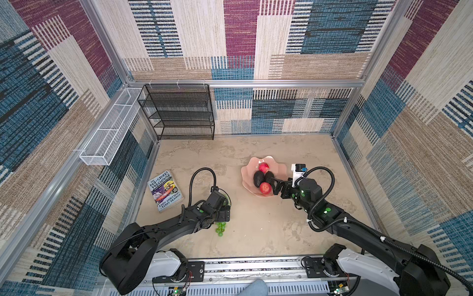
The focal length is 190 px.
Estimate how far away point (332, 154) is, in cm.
113.4
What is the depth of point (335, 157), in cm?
112.9
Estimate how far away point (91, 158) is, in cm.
68.9
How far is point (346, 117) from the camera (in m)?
1.141
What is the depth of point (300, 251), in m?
0.797
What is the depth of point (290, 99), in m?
1.079
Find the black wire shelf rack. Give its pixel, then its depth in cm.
(176, 112), 112.9 cm
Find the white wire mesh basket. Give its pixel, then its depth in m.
(101, 148), 0.718 m
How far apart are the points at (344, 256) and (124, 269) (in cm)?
65.3
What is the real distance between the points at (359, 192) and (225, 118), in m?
0.874
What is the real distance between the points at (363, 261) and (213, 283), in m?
0.531
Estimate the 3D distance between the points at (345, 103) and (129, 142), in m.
1.226
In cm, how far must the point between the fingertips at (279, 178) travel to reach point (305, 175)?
14.6
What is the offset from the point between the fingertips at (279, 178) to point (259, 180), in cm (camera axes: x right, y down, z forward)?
-7.4, 2.4, 13.5
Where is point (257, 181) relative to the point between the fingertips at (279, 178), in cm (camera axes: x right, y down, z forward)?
-8.3, 3.3, 14.1
